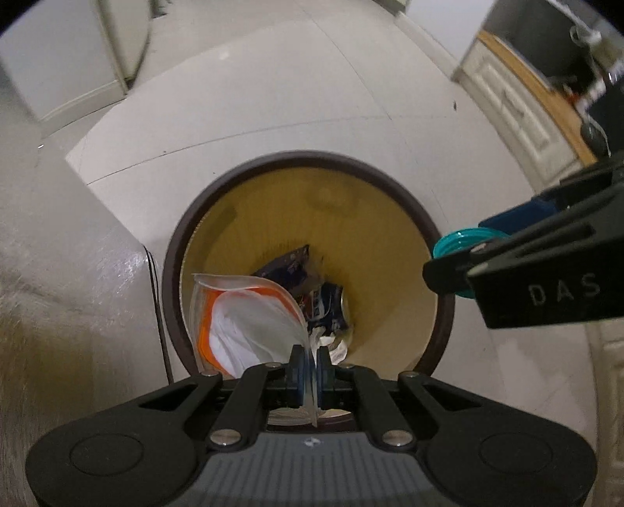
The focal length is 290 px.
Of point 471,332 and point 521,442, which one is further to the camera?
point 471,332

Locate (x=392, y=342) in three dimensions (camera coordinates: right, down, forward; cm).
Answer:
(9.6, 6.7, 33.2)

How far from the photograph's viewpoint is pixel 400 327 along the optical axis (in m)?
0.32

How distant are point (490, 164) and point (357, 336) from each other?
636mm

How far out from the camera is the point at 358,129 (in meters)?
0.61

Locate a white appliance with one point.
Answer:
(78,59)

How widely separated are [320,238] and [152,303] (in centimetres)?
29.4

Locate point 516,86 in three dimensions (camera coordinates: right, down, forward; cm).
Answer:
(60.0, -58.1, 53.3)

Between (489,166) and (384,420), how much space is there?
0.84 m

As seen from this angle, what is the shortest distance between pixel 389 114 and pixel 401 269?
0.56 metres

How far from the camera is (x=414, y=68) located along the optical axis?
0.75 metres

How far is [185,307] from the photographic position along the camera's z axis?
0.731ft

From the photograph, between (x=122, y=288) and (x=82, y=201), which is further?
(x=122, y=288)

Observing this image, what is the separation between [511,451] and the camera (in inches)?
1.78

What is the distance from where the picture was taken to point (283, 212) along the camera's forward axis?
33.4cm

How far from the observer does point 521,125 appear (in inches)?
23.33

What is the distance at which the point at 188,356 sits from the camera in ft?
0.65
